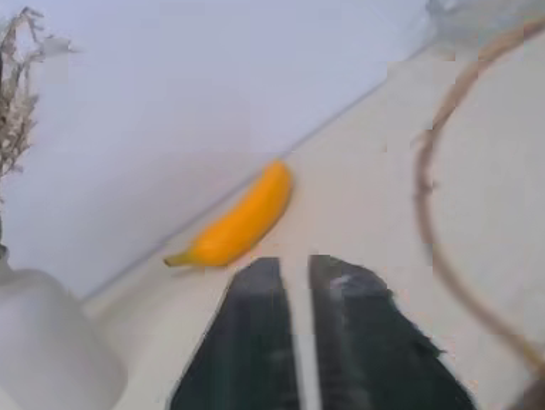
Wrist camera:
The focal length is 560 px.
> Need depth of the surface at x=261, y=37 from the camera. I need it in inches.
27.2
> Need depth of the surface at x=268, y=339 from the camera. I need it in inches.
2.8
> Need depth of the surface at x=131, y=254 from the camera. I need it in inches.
25.1
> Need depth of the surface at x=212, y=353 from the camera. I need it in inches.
2.8
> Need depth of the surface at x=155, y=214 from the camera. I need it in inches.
25.7
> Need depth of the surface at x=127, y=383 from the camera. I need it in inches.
18.1
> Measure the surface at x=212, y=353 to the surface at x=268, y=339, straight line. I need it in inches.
0.3
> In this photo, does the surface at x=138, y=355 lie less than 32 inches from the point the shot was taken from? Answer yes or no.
Yes
